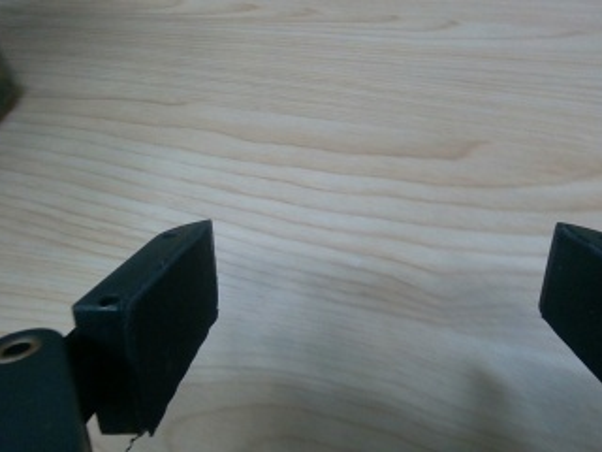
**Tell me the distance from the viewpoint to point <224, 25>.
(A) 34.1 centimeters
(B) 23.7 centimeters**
B

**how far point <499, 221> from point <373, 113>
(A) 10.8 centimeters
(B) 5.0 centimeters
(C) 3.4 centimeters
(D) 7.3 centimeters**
D

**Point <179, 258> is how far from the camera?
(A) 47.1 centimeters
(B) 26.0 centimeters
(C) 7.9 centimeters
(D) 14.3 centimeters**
C

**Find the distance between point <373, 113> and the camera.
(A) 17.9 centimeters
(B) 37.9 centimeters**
A

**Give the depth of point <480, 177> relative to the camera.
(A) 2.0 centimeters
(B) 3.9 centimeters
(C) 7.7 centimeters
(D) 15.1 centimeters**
D

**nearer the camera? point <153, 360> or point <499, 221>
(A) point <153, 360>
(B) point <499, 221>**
A

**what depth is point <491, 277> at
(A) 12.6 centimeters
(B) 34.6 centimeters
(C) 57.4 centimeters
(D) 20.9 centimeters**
A

